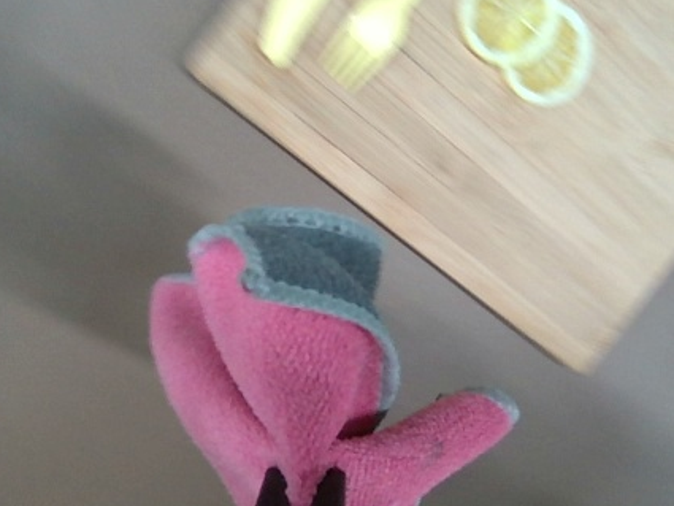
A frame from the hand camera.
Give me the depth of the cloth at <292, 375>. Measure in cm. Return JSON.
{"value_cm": 15.5}
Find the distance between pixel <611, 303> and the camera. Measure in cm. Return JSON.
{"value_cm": 43.2}
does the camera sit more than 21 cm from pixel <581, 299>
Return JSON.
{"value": true}
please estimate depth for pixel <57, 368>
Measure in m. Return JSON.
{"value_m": 0.370}
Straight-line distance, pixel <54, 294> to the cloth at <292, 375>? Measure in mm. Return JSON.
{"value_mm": 260}
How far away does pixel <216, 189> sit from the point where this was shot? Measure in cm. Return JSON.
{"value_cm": 37.1}
